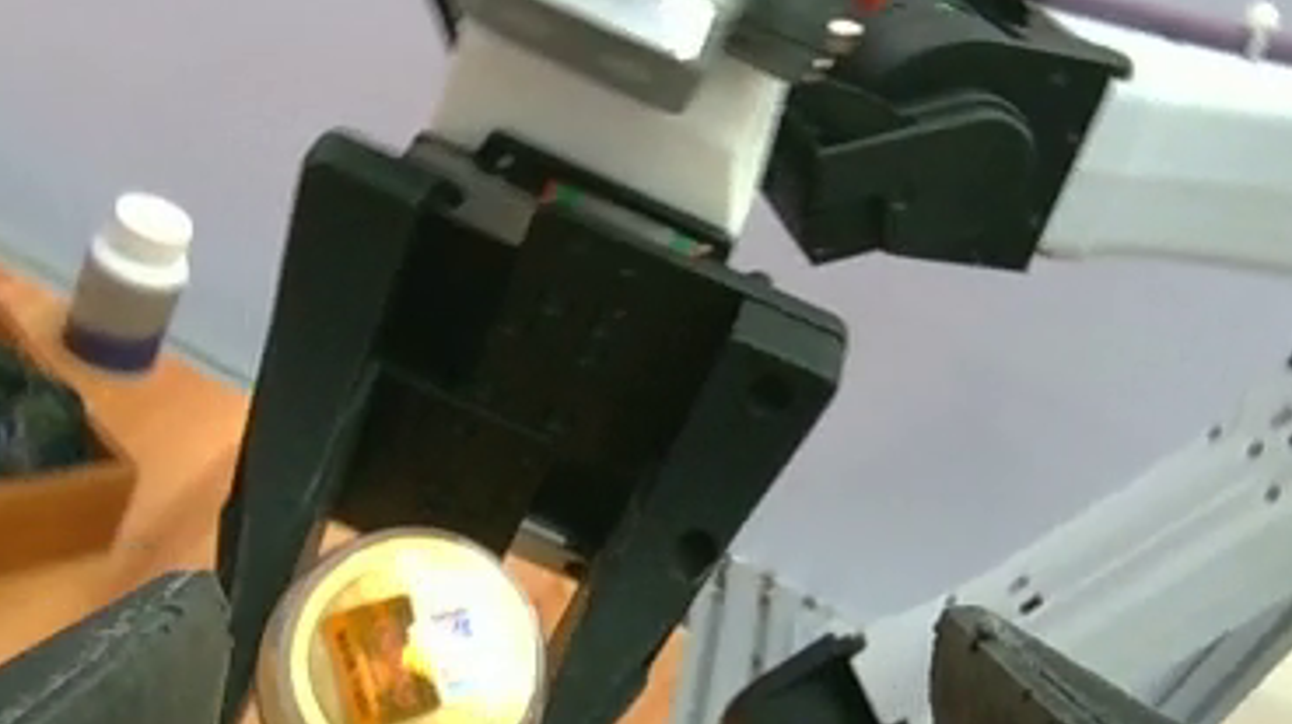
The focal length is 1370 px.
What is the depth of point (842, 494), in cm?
82.7
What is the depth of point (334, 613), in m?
0.201
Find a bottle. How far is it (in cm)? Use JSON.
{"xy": [131, 278], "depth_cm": 67.3}
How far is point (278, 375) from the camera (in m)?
0.242
